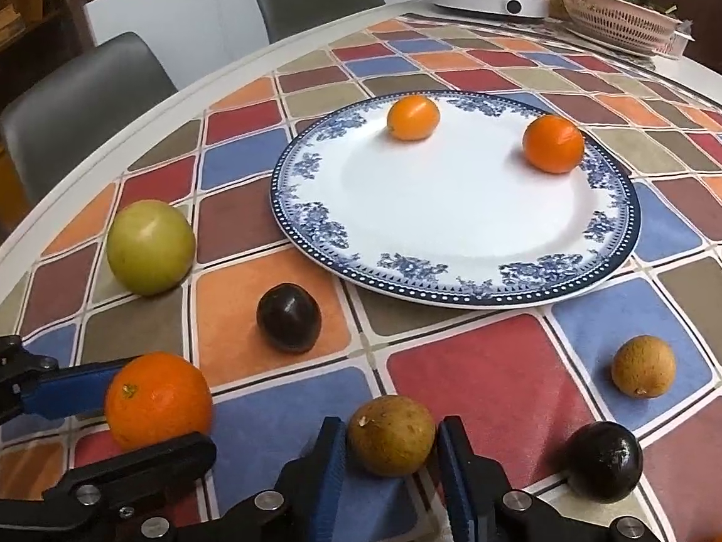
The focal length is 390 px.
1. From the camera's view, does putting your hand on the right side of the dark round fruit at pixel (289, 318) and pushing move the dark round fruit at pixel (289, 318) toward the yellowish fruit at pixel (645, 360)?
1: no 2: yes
1
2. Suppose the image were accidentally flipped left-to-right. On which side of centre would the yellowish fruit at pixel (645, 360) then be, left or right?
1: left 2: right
1
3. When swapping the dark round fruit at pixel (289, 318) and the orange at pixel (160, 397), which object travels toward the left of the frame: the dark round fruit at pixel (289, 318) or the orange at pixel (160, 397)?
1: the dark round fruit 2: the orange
1
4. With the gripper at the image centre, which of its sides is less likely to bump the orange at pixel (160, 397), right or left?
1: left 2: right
2
